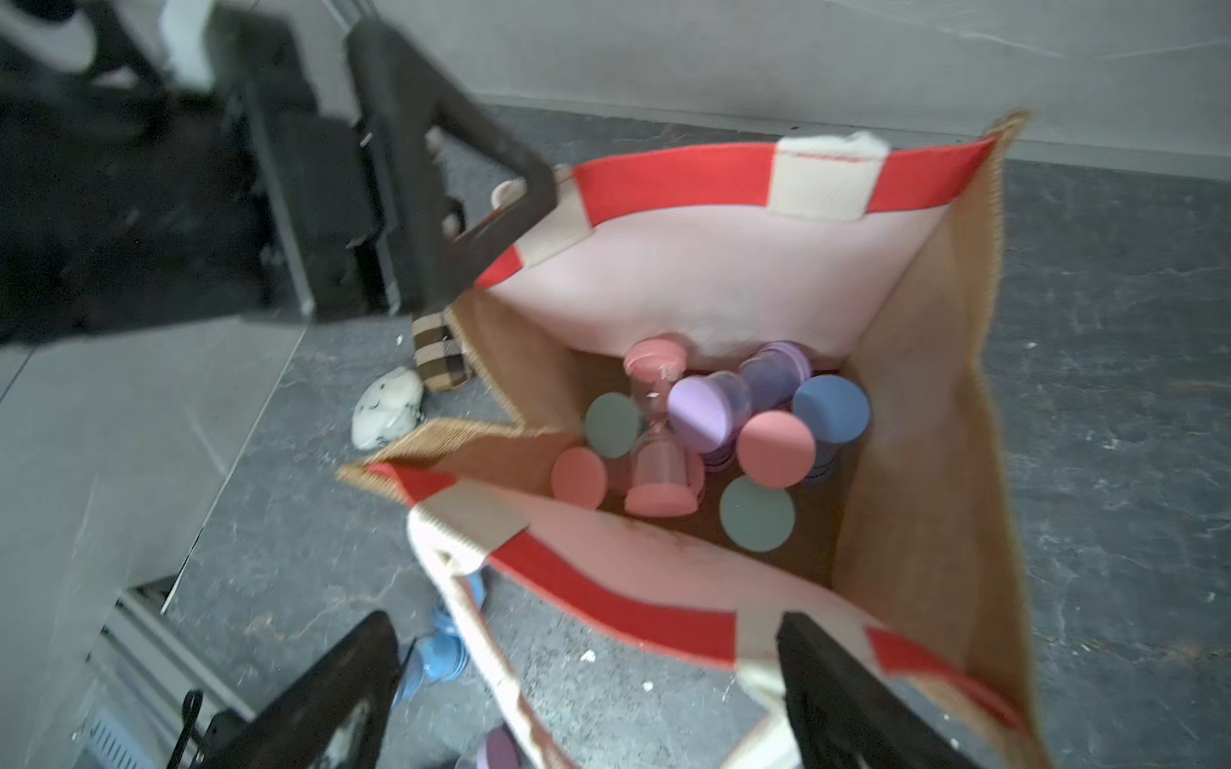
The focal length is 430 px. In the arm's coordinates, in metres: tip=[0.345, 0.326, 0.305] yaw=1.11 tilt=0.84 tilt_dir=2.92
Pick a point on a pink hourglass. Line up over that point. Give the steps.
Pink hourglass: at (655, 432)
Going straight down, the gripper lands at: (686, 574)
Offset right in the image ≈ -0.007 m
Offset up in the image ≈ 0.084 m
Image right, in the arm's axes = (cos(yaw), sin(yaw)) = (cos(1.11), sin(1.11)) = (0.445, 0.896)
Image up, in the arm's axes = (-sin(yaw), cos(yaw)) = (-0.896, 0.445)
Move = offset right * image right + offset up * image up = -0.007 * (0.445, 0.896) + 0.084 * (-0.896, 0.445) = (-0.078, 0.031) m
New position = tip + move = (0.345, 0.326) + (-0.078, 0.031) = (0.267, 0.357) m
Length of the move = sqrt((-0.078)^2 + 0.031^2) = 0.084 m
Already lined up (within 0.02 m)? 0.084 >= 0.02, so no
